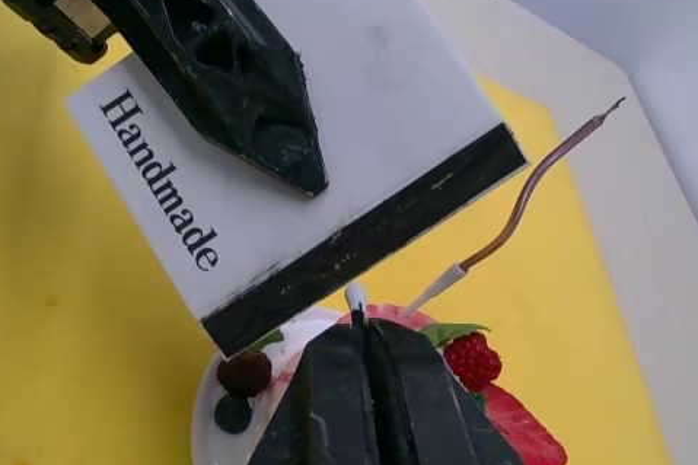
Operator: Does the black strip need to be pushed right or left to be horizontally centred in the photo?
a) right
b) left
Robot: b) left
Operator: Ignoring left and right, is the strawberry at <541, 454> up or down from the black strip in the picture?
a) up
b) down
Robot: b) down
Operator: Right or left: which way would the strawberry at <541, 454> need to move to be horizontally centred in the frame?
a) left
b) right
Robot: a) left
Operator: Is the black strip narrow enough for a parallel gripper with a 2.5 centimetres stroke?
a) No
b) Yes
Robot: b) Yes
